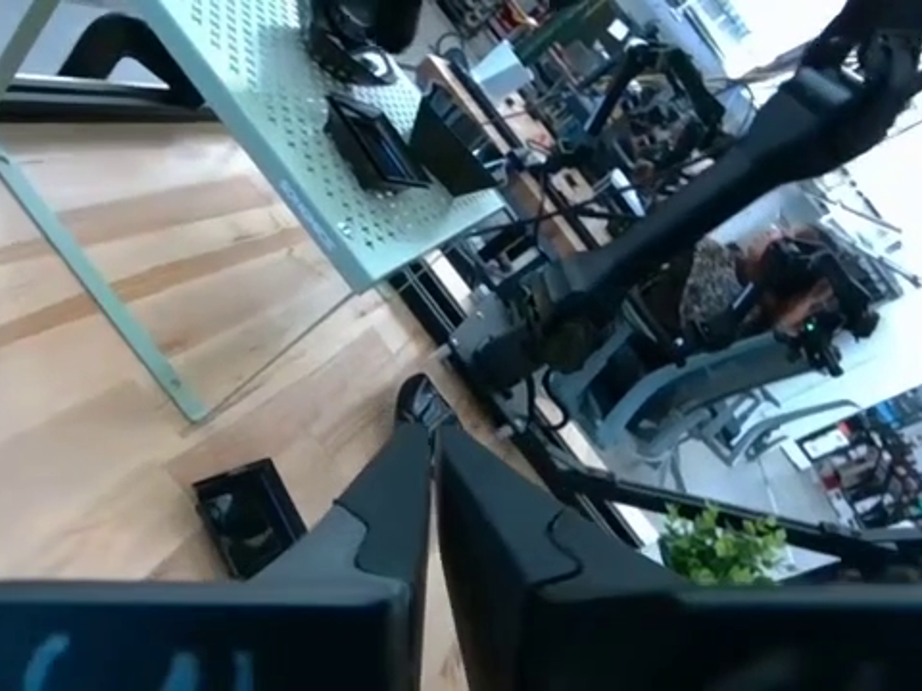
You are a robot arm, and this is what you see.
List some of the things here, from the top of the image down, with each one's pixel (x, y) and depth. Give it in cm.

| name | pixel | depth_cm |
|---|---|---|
| green perforated metal shelf | [248, 60] | 33.4 |
| black plastic tray | [454, 146] | 45.9 |
| black plastic tray | [375, 152] | 34.9 |
| black shoe-shaped object | [419, 402] | 54.0 |
| black plastic tray | [248, 513] | 35.3 |
| green plant | [700, 549] | 58.2 |

